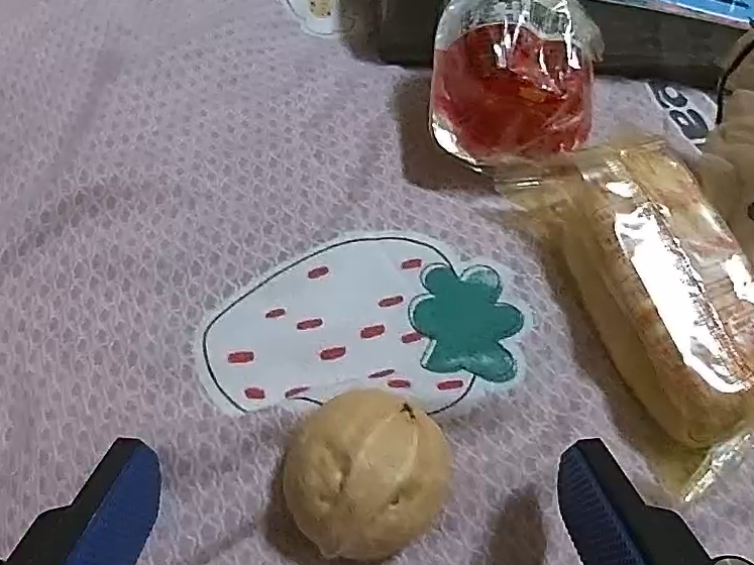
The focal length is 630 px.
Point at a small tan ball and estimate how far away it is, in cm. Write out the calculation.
Pixel: (365, 461)
Edges: (305, 535), (425, 415)
Apparent size = sqrt((425 - 305)**2 + (535 - 415)**2) = 170 px
Actual size ~ 3.3 cm
Distance = focal length * actual size / apparent size = 630 * 3.3 / 170 = 12.2 cm
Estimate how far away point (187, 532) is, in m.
0.118
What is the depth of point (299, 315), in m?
0.152
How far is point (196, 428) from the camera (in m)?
0.132
